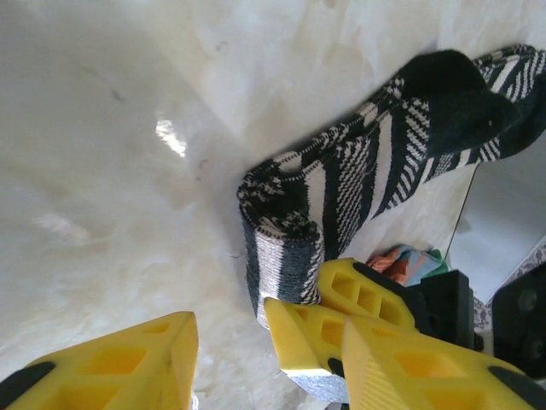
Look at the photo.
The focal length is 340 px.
(1) Please report the distance between the lens and the black striped sock near x=375, y=162. (Unit: inches)
Solution: 6.3
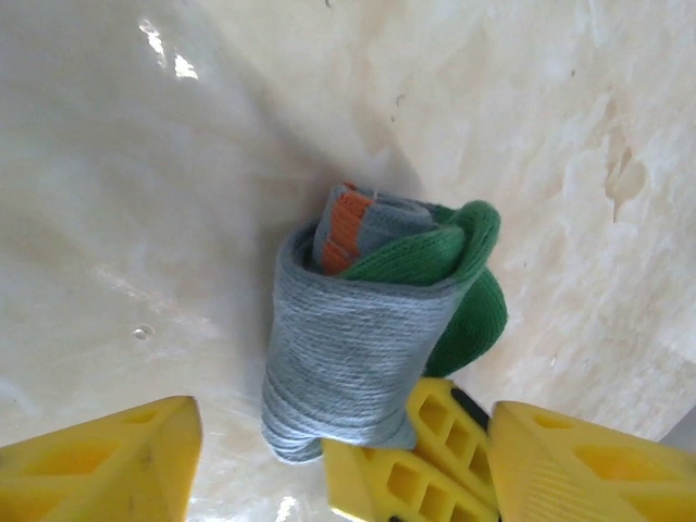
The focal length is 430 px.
(2) Please report the distance between the lens and the spot at x=483, y=451. (Unit: inches)
Solution: 5.9
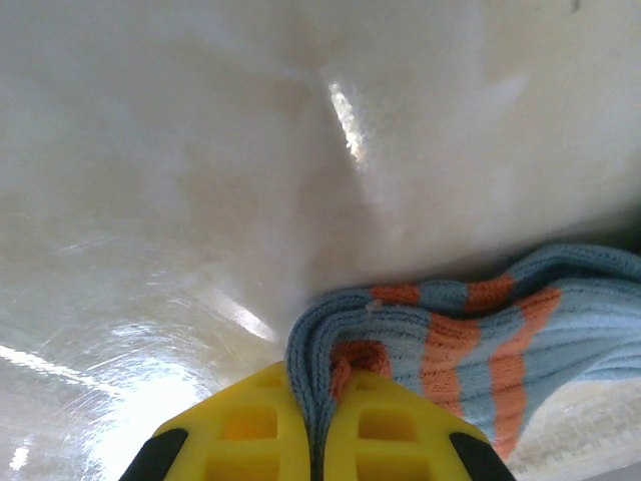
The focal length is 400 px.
(3) Please report the distance between the lens and the pale glossy table near x=151, y=150. (Unit: inches)
Solution: 2.0
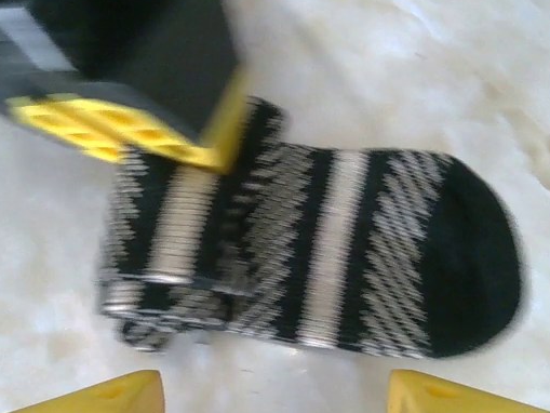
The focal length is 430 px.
(4) Please report the distance between the lens and the black sock near x=337, y=254. (Unit: inches)
Solution: 6.0
